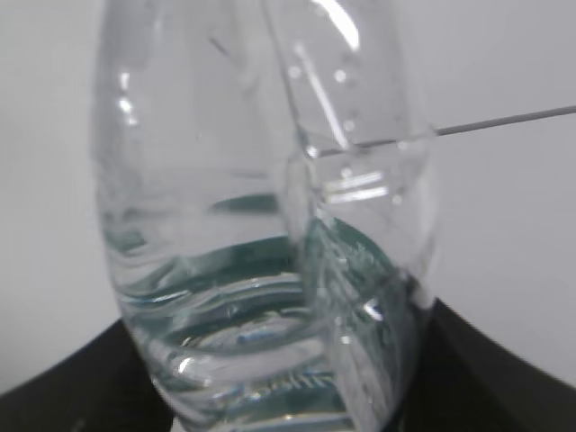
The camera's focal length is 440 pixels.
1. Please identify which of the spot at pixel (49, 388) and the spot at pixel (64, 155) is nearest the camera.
The spot at pixel (49, 388)
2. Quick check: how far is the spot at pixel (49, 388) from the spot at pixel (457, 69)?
Around 13.2 inches
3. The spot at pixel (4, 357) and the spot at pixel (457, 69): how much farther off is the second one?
Around 3.5 inches
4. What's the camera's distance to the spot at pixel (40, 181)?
Around 12.0 inches
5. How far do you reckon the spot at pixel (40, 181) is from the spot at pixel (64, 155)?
Around 1.6 inches
